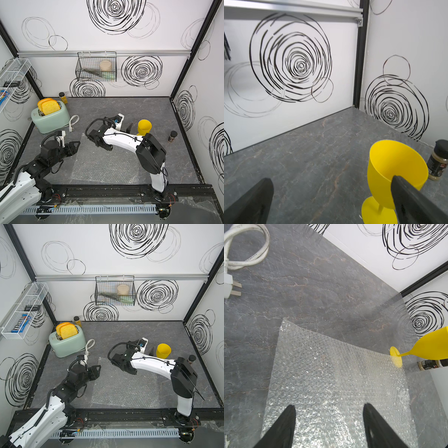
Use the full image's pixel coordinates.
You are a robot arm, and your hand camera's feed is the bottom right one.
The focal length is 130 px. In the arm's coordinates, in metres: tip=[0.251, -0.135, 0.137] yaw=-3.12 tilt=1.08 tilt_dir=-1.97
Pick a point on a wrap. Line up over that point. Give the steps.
Wrap: at (325, 379)
Spot straight below the gripper: (276, 405)
Gap right in the image ≈ 0.087 m
Gap up in the image ≈ 0.044 m
Image right, in the arm's axes = (cos(yaw), sin(yaw)) = (cos(-3.12), sin(-3.12)) = (-1.000, -0.022)
Image up, in the arm's axes = (-sin(yaw), cos(yaw)) = (0.022, -1.000)
Move = gap right * image right + gap up * image up = 0.087 * (-1.000, -0.022) + 0.044 * (0.022, -1.000) = (-0.086, -0.046) m
New position = tip + move = (0.251, -0.135) + (-0.086, -0.046) = (0.165, -0.181) m
Length of the move = sqrt((-0.086)^2 + (-0.046)^2) = 0.098 m
Lined up to begin with (within 0.02 m)? 0.098 >= 0.02, so no
